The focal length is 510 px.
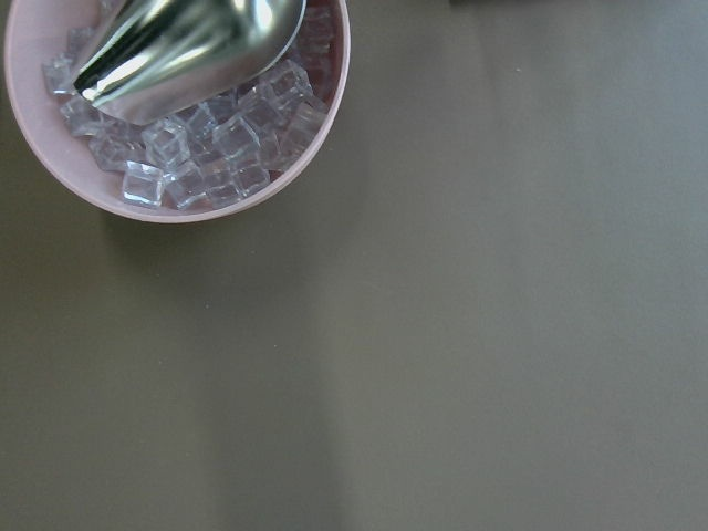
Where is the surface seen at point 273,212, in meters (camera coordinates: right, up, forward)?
(-0.060, 0.037, 0.376)

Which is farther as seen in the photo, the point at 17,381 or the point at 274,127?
the point at 17,381

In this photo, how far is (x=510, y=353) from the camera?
1.189 feet

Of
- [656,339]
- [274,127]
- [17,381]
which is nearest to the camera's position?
[274,127]

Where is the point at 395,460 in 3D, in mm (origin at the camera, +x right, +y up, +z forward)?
(29, -140, 364)

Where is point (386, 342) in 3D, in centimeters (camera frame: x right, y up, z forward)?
(2.2, -5.6, 36.8)

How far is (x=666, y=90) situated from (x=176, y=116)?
13.27 inches

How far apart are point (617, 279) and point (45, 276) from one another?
418 millimetres

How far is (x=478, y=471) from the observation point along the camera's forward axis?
14.18 inches

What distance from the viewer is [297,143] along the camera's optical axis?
1.013 feet

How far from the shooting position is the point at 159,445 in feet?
1.23

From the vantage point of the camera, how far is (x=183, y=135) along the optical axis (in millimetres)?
319

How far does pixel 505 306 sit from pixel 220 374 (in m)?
0.21

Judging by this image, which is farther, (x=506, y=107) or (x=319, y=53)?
(x=506, y=107)

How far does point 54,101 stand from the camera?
31.5cm

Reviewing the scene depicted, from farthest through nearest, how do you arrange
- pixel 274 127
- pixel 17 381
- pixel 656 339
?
pixel 17 381 > pixel 656 339 > pixel 274 127

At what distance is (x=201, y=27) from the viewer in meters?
0.28

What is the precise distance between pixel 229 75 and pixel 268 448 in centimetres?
25.3

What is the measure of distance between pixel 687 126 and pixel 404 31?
0.699 ft

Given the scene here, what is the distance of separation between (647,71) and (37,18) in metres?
0.40

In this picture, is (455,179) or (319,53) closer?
(319,53)

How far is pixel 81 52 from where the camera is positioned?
310 mm

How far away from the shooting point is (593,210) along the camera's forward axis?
363 millimetres
